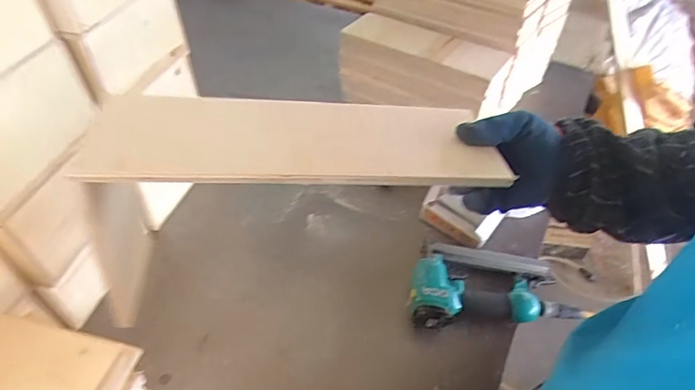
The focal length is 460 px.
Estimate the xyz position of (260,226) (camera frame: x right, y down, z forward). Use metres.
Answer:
(-0.155, 0.057, 0.810)

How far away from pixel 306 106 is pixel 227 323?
1.304ft

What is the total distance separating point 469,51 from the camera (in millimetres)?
936

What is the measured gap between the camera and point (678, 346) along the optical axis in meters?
0.27

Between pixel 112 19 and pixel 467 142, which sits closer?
pixel 467 142

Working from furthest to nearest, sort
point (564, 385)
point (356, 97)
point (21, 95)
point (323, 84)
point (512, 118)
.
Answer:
1. point (323, 84)
2. point (356, 97)
3. point (21, 95)
4. point (512, 118)
5. point (564, 385)

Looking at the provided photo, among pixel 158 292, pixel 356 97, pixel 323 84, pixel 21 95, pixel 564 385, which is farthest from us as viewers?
pixel 323 84

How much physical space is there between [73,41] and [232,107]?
0.938 ft

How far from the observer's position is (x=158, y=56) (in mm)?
713

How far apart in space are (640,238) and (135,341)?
26.32 inches

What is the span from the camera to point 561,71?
1245mm

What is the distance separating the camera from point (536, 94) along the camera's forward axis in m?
1.18

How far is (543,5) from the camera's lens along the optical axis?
3.199 feet

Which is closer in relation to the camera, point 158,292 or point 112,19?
point 112,19

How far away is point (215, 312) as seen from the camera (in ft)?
2.30

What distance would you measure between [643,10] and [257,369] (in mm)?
2002

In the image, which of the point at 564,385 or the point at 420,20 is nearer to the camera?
the point at 564,385

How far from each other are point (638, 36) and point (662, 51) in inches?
6.29

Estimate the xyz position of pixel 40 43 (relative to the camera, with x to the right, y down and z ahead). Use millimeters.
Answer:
(-366, -181, 544)

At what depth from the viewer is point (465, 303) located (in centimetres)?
69.8

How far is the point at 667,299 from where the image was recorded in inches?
12.11

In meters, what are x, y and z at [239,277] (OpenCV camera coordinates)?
(-0.178, 0.135, 0.747)

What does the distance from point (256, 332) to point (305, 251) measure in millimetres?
167
